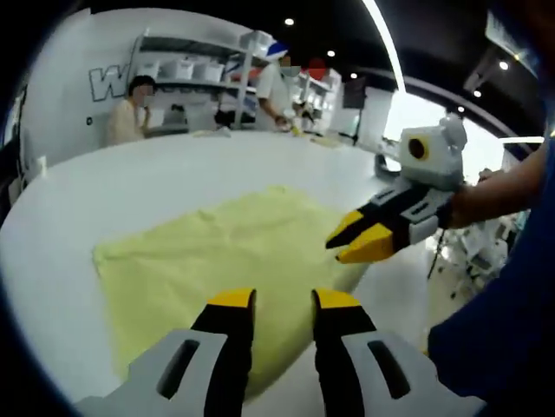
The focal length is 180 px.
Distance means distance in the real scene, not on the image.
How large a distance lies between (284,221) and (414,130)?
0.223m

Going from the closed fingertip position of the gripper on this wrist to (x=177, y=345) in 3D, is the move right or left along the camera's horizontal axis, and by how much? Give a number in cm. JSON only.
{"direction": "left", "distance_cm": 3.7}

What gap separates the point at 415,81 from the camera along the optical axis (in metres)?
3.052

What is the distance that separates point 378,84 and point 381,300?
600.6 centimetres

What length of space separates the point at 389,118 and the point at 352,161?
489.7cm

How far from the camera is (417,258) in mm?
253

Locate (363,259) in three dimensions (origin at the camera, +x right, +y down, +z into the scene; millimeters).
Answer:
(70, 42, 144)

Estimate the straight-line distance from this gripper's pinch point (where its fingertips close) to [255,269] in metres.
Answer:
0.075

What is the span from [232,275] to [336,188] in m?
0.379

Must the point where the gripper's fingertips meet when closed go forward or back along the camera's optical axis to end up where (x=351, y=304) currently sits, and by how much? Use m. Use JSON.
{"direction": "back", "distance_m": 0.039}

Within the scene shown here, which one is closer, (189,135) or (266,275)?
(266,275)

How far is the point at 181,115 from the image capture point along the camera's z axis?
83.48 inches

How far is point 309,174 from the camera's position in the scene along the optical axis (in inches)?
21.23

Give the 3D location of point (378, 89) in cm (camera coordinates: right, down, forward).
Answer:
(283.0, -351.6, 406.8)

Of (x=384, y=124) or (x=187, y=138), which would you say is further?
(x=384, y=124)

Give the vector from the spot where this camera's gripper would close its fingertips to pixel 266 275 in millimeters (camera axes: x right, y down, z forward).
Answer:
(-14, 20, 65)

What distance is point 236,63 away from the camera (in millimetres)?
2301

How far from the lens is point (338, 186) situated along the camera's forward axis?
0.494 metres

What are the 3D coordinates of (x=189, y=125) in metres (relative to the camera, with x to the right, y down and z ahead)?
(-0.831, -0.752, 1.387)

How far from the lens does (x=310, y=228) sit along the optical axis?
282mm

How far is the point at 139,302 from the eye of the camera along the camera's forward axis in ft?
0.375

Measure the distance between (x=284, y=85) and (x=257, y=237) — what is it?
1.534 metres

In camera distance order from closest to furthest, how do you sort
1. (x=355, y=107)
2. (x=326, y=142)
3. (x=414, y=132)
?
(x=414, y=132) < (x=326, y=142) < (x=355, y=107)

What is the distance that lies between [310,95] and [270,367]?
171.57 inches

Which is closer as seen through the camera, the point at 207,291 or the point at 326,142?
the point at 207,291

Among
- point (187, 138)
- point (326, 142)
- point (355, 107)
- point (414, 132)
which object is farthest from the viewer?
point (355, 107)

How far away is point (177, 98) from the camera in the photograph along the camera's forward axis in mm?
1956
